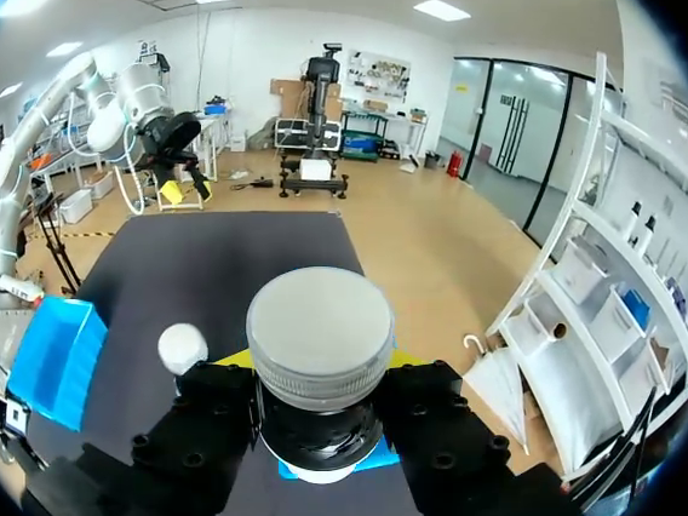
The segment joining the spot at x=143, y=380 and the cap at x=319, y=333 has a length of 40.9cm.
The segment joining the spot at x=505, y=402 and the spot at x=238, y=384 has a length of 144.5cm.
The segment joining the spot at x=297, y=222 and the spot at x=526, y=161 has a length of 344.8cm.
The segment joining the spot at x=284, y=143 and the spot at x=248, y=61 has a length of 155.9cm.
